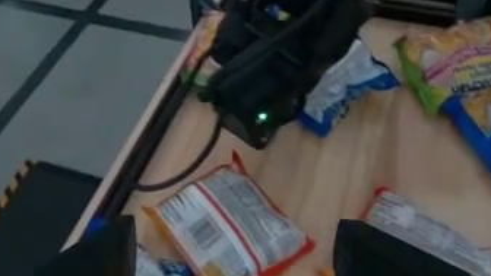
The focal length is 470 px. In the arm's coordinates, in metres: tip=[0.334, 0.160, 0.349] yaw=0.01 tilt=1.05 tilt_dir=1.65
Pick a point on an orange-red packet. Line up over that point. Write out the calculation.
Orange-red packet: at (231, 232)
Where the gripper would land: below the picture
Offset right in the picture ~ -0.021 m
Offset up in the picture ~ 0.178 m
Picture right, in the arm's axes = (cos(yaw), sin(yaw)) = (cos(0.01), sin(0.01)) = (1.000, 0.010)
Picture up, in the arm's axes = (-sin(yaw), cos(yaw)) = (-0.010, 1.000)
Move = offset right * picture right + offset up * picture up = -0.021 * (1.000, 0.010) + 0.178 * (-0.010, 1.000) = (-0.023, 0.178) m
Goal = tip + move = (0.334, 0.160) + (-0.023, 0.178) = (0.311, 0.338) m
Distance to move = sqrt((-0.023)**2 + 0.178**2) = 0.179 m
Lined up before moving (within 0.02 m)? 0.179 >= 0.02, so no
